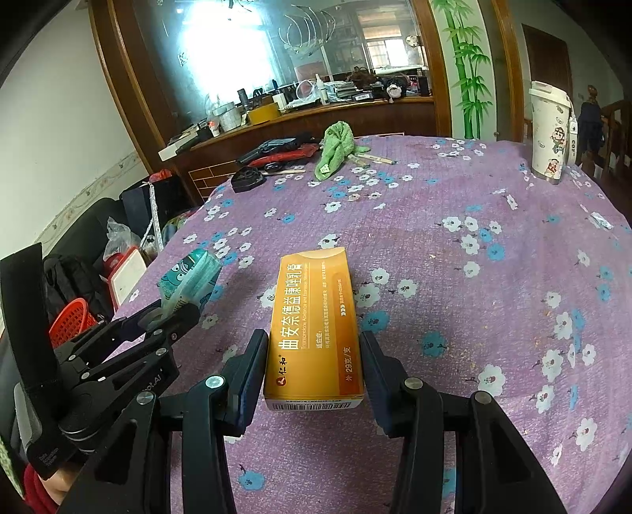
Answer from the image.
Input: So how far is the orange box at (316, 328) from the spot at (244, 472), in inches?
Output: about 5.0 in
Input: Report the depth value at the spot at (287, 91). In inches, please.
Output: about 27.0 in
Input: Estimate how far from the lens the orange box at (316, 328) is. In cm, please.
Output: about 12.1 cm
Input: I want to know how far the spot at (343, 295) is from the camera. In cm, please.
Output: about 13.7 cm
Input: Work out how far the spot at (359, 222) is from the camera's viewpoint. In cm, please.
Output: about 29.0 cm
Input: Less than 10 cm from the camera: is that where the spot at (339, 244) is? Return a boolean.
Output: false
